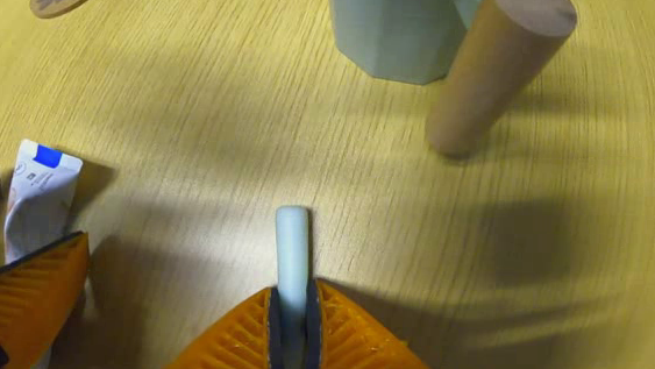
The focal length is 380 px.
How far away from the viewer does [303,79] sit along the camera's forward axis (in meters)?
0.172

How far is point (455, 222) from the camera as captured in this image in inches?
6.13

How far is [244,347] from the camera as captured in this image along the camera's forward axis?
0.102m

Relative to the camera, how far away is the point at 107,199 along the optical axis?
0.538 ft

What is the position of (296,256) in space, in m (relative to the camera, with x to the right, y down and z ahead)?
(-0.012, 0.033, 0.145)

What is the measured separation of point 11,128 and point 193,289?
0.173m

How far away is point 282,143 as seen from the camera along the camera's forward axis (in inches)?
6.53

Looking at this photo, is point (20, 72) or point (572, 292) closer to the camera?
point (572, 292)

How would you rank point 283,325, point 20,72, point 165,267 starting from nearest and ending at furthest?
point 283,325
point 165,267
point 20,72

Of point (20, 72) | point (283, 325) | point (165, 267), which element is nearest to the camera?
point (283, 325)

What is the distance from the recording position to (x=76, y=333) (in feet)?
0.493

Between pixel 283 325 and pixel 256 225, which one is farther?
pixel 256 225

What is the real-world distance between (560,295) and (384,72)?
14.8 cm

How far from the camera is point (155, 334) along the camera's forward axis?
0.494 ft

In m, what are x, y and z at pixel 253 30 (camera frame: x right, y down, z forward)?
(-0.039, -0.092, 0.179)

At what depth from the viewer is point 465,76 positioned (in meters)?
0.096

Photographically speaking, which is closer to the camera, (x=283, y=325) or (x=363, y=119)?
(x=283, y=325)

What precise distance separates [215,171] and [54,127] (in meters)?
0.113

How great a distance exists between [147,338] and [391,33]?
0.616 feet

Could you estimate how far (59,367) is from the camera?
0.478 ft

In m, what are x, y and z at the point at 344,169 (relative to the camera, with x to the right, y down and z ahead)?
(0.008, -0.007, 0.163)

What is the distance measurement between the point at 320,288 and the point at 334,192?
4.7 cm

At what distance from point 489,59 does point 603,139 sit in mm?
134
